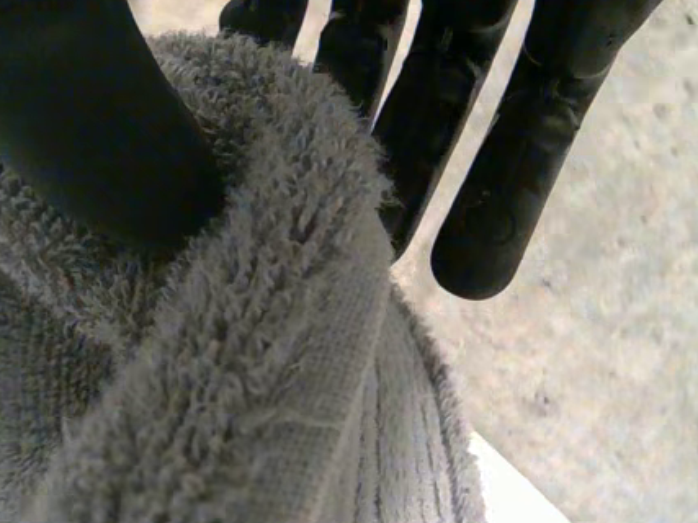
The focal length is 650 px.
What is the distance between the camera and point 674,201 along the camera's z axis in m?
0.619

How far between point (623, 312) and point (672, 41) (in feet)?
0.820

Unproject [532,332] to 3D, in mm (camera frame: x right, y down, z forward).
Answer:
(185, 73, 680)

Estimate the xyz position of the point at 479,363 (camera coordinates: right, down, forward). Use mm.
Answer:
(138, 110, 706)

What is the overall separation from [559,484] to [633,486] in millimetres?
67

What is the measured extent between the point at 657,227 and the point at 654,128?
0.091m

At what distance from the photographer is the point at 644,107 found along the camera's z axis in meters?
0.628

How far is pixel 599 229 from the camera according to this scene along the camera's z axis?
2.130 ft

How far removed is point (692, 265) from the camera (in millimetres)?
615

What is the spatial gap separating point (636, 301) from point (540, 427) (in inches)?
6.21

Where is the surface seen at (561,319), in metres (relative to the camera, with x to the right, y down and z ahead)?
(0.210, 0.058, 0.667)

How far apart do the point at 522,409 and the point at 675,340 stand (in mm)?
158

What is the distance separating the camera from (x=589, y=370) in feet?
2.154

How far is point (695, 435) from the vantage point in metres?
0.617

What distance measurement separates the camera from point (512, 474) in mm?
675

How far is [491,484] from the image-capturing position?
636mm

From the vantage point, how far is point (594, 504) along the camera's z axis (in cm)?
65.7
